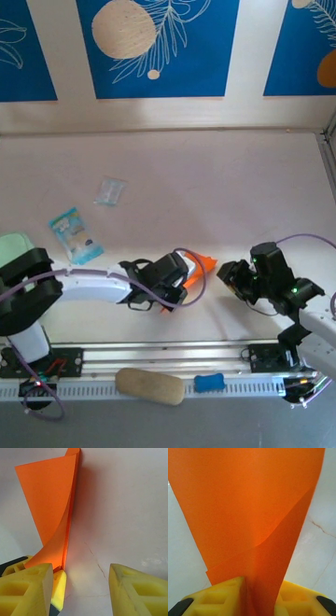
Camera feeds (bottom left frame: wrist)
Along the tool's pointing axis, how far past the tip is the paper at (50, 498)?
Something like 3.6 in.
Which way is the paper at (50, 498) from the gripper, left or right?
Easy: left.
